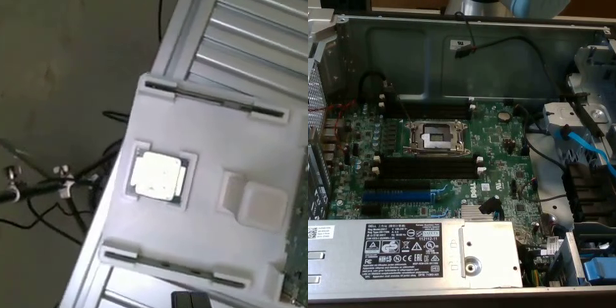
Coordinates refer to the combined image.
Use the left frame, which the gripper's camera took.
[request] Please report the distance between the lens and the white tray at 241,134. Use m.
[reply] 0.386m.
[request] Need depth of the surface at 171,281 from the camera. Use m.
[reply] 0.392m.
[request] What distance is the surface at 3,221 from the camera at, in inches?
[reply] 49.9in.
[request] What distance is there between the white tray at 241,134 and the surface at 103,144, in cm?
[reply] 91.0cm.
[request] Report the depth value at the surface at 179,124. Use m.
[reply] 0.390m.
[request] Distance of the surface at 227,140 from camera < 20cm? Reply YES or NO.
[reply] NO.
